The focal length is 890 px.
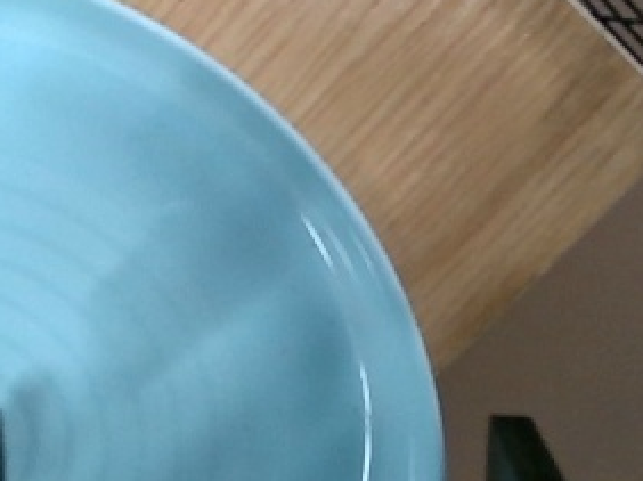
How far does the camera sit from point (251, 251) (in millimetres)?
155

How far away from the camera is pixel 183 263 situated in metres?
0.156

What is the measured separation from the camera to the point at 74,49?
0.475ft

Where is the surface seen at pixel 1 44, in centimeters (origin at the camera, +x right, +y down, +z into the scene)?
(-5.4, -3.3, 14.5)

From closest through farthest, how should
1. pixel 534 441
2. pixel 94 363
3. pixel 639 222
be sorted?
pixel 534 441 → pixel 94 363 → pixel 639 222

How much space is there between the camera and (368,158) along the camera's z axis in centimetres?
15.8

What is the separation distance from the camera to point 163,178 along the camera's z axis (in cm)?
15.2

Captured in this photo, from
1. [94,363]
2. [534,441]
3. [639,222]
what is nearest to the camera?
[534,441]

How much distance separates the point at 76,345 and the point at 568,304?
22.0 cm

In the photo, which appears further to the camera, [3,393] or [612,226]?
[612,226]

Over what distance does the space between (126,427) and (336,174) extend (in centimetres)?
6.0

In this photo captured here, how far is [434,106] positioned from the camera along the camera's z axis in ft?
0.506

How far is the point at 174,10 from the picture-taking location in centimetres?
15.2

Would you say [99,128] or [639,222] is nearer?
[99,128]

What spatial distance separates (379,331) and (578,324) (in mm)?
203

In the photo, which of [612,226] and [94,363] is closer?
[94,363]

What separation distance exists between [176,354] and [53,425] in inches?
1.08

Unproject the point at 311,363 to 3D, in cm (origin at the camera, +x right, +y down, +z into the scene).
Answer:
(-0.2, 2.1, 16.0)

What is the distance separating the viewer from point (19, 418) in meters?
0.167

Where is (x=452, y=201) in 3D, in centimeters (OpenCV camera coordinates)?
(2.3, -0.7, 16.0)

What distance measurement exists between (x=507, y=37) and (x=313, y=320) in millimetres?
60

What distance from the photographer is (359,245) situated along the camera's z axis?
0.490ft

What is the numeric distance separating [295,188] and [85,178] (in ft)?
0.120
